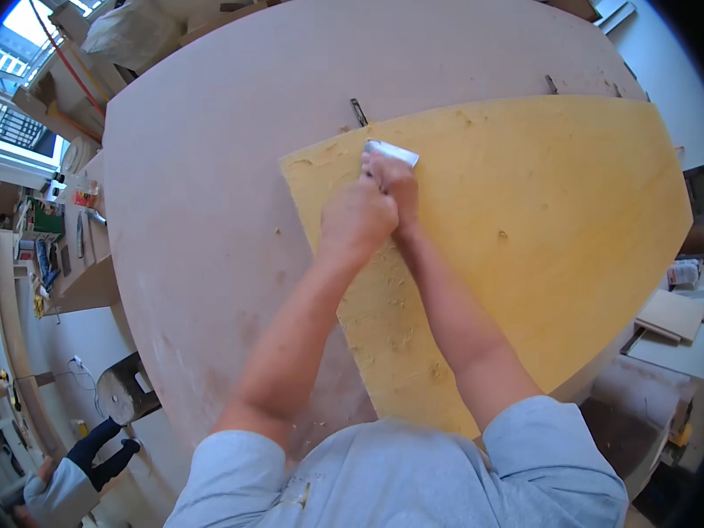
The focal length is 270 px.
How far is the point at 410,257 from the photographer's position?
1.267ft

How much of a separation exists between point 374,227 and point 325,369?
294 mm

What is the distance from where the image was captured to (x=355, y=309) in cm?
46.0

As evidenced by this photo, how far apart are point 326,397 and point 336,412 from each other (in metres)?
0.039

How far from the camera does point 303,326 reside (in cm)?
28.5

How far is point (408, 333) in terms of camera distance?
46.8cm

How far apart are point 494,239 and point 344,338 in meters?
0.338

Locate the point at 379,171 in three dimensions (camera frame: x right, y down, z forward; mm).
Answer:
(42, -139, 390)

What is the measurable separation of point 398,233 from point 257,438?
1.067ft

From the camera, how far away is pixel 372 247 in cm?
31.9

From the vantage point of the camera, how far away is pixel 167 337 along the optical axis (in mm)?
454

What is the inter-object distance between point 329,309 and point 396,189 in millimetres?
201

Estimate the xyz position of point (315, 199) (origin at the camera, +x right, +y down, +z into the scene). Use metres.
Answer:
(-0.062, -0.113, 0.458)

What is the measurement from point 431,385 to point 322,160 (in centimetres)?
46.5

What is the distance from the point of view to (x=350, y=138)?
46.3 cm

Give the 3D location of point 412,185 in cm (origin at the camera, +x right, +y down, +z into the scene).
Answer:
(9.3, -12.0, 39.6)

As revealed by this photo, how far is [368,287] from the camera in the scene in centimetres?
46.0

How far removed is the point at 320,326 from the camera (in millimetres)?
298
